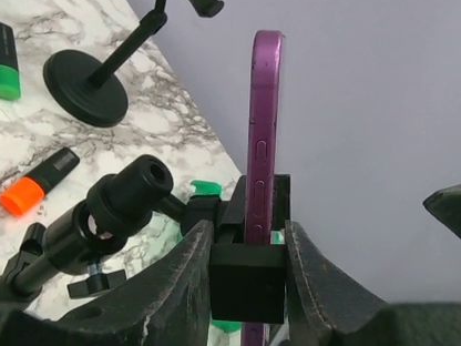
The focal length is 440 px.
the green marker located at (x=6, y=88) L/R of the fingertips = left
TCP lateral offset to the purple-edged phone located at (x=267, y=40) (cm) = 0.6 right
forward gap from the jaw tips along the approach axis to the green marker located at (x=6, y=88) (cm) = 27.5
distance from camera to the purple-edged phone located at (x=267, y=40) (cm) = 11.5
